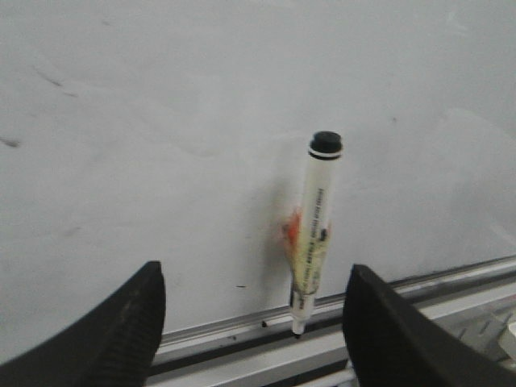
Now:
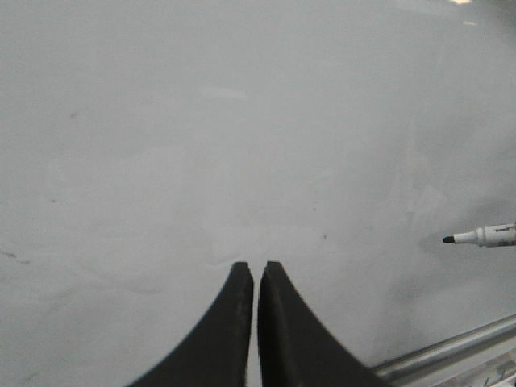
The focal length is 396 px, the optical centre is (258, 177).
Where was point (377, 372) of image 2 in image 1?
[423, 282]
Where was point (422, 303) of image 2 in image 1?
[485, 213]
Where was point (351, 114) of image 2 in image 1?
out of view
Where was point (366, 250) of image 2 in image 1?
[438, 140]
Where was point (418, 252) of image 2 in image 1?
[492, 152]
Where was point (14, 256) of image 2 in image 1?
[61, 86]
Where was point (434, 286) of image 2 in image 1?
[500, 196]
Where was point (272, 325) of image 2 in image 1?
on the gripper
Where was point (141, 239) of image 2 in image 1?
[197, 89]
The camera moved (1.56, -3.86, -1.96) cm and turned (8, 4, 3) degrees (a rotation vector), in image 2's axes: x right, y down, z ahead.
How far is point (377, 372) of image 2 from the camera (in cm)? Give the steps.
Match in image 1: (423, 282)
Lens distortion: small
With the camera's turn undone = (423, 282) rotated by (-8, -4, -3) degrees = (405, 332)
Parallax in y = 332 - 372 = -40 px
Pixels from centre = 332 - 177 = 155 px
Depth = (focal length · move down - pixels from centre · move ahead) / parallax = (396 · (-3.86) - 155 · (-1.96)) / (-40) = (-1528.56 - (-303.8)) / (-40) = -1224.76 / (-40) = 30.6 cm
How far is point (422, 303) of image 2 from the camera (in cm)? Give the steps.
Match in image 1: (485, 213)
Lens distortion: small
With the camera's turn undone = (485, 213) rotated by (-8, -4, -3) degrees = (457, 256)
Parallax in y = 256 - 303 = -47 px
Pixels from centre = 256 - 177 = 79 px
Depth = (focal length · move down - pixels from centre · move ahead) / parallax = (396 · (-3.86) - 79 · (-1.96)) / (-47) = (-1528.56 - (-154.84)) / (-47) = -1373.72 / (-47) = 29.2 cm
